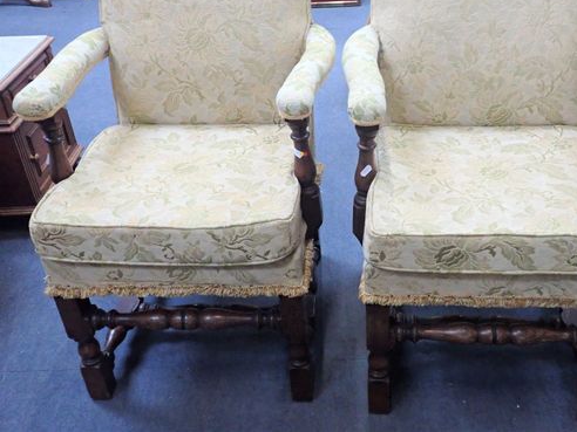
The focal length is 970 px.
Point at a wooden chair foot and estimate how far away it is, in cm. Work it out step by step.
Position in the image: (379, 358)
Edge pixels: (379, 306), (379, 413)
Size in pixels = 413 − 306 = 107 px
Physical size ≈ 22.9 cm
Distance from the camera = focal length × physical size / size in pixels = 970 × 22.9 / 107 = 207.6 cm
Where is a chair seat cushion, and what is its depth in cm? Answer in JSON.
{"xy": [503, 205], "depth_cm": 194.0}
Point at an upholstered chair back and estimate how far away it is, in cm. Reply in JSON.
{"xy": [203, 16], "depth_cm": 223.2}
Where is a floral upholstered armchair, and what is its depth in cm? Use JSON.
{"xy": [190, 141], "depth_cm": 221.3}
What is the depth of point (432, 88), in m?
2.241
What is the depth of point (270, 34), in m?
2.226
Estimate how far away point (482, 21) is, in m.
2.204
